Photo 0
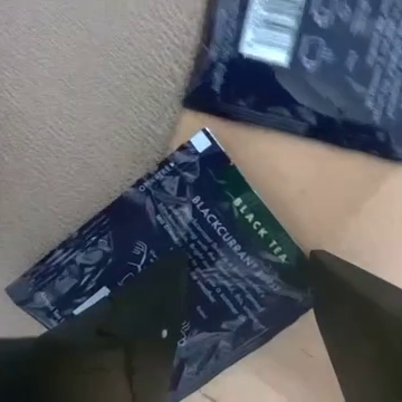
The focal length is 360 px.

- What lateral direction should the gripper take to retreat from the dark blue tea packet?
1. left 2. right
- 1.
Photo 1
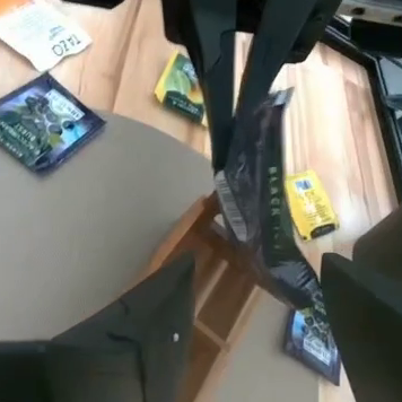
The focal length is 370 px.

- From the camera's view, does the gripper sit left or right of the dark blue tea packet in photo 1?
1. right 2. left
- 1.
